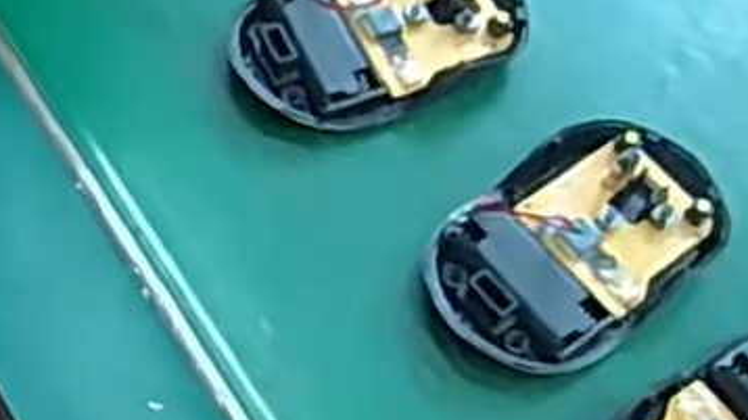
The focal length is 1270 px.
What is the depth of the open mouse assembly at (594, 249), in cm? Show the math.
Edge pixels: (466, 348), (681, 146)
Actual span ≈ 8.8 cm
Span in pixels = √((681 − 466)² + (348 − 146)²) = 295 px
Distance = focal length × actual span / span in pixels = 1270 × 8.8 / 295 = 37.9 cm
